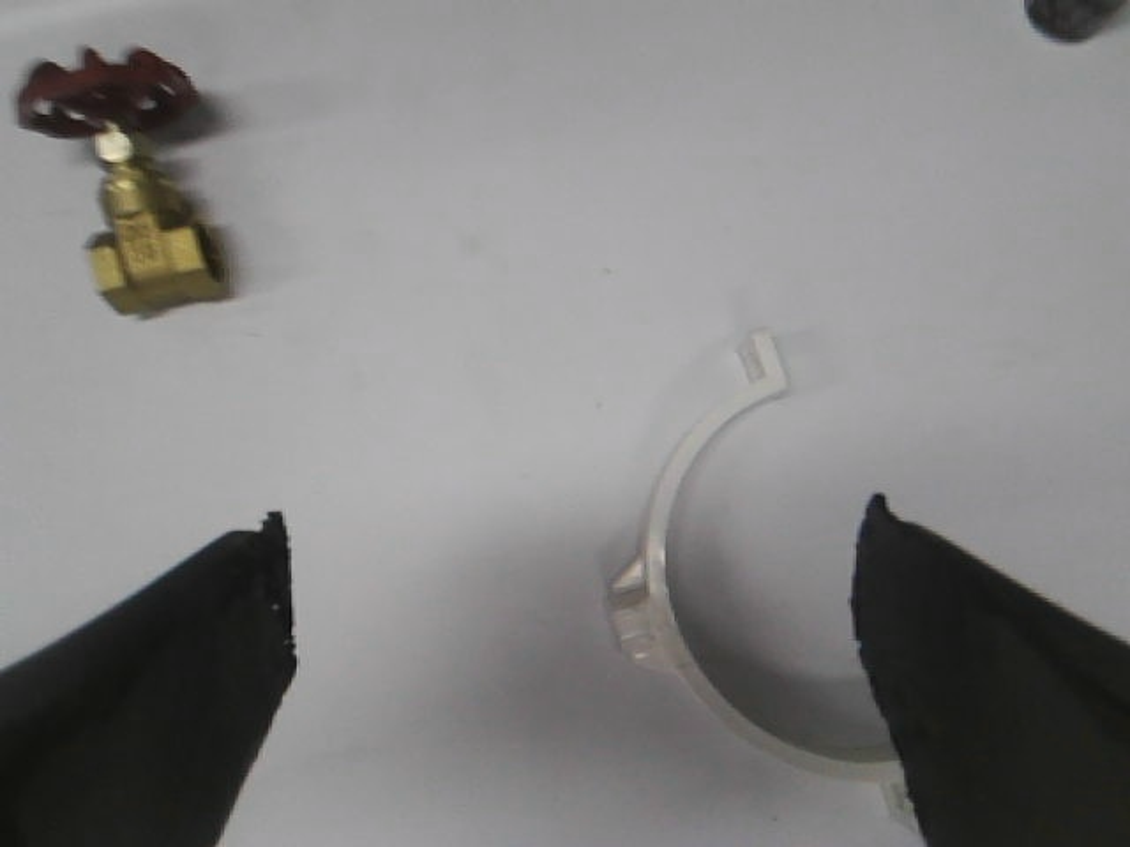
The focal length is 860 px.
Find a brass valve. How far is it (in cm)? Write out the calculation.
Pixel: (154, 263)
Endpoints: (123, 131), (167, 308)
Span in the image = sqrt((167 - 123)^2 + (308 - 131)^2) = 182 px
Real span: about 5.6 cm
Distance = focal length * real span / span in the image = 860 * 5.6 / 182 = 26.5 cm
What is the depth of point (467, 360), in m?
0.287
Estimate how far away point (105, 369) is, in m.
0.284
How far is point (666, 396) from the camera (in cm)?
28.6
